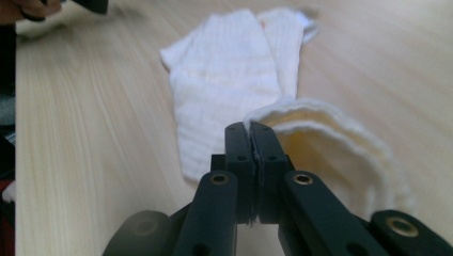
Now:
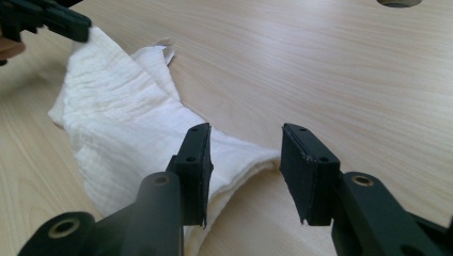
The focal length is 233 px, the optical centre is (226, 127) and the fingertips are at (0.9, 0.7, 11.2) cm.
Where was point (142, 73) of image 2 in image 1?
[268, 56]
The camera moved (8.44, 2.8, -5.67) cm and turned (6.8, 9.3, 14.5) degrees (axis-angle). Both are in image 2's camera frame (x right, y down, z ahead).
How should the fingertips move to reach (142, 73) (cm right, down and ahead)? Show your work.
Match in image 1: (268, 56)
Lens distortion: small
Without the rotation = (268, 56) rotated by (-6.8, -9.3, -14.5) degrees = (215, 82)
Disparity in x = 215 - 142 = 73 px
Pixels from centre = 215 - 226 = -11 px
Depth = (focal length × move right - pixels from centre × move ahead) / disparity = (233 × 8.44 - (-11) × (-5.67)) / 73 = (1966.52 - 62.37) / 73 = 1904.15 / 73 = 26.1 cm
Right of the camera = (x - centre x) × depth / focal length = (142 - 226) × 26.1 / 233 = -9.4 cm
Down from the camera = (y - centre y) × depth / focal length = (73 - 127) × 26.1 / 233 = -6.0 cm
From the fingertips = (right, down, depth) - fingertips = (-9.4, -6.0, 26.1) - (0.9, 0.7, 11.2) = (-10.3, -6.7, 14.9) cm
Between the fingers? no
